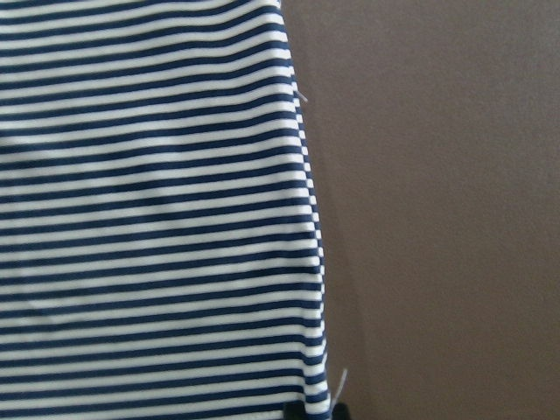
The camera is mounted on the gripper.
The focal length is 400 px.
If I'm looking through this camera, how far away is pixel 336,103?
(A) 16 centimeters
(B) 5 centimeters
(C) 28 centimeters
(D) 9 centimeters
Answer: A
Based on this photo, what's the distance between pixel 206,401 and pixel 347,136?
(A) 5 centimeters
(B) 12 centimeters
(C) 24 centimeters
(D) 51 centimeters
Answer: B
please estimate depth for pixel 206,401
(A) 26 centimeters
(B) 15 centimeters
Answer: B
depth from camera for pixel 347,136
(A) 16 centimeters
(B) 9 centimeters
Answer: A
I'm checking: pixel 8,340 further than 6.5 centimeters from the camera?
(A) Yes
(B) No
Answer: A
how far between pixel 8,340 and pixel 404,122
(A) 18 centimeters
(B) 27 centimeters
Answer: A
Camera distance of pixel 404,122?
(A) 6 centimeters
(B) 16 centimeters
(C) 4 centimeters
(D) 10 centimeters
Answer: B
